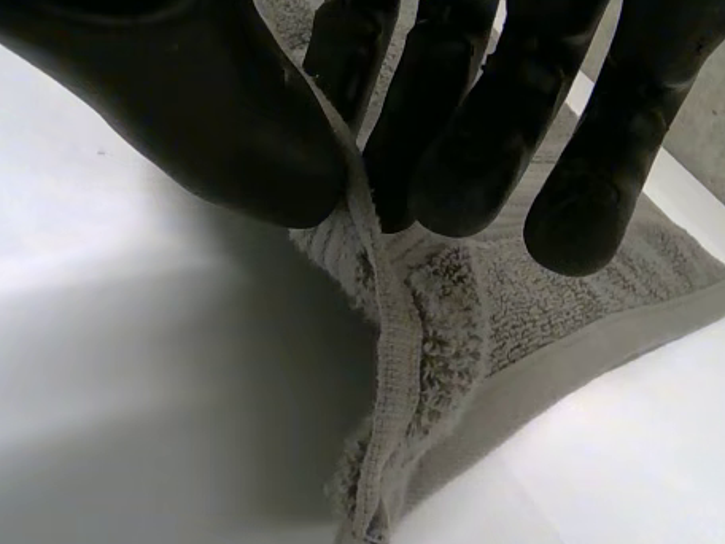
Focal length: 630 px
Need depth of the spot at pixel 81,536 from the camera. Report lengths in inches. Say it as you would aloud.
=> Seven inches.
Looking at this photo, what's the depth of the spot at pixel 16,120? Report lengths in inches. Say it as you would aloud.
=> Eleven inches.
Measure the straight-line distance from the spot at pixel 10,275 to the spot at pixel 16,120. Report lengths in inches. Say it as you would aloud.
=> Three inches.
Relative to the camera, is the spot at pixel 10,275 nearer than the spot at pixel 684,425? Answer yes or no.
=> Yes.
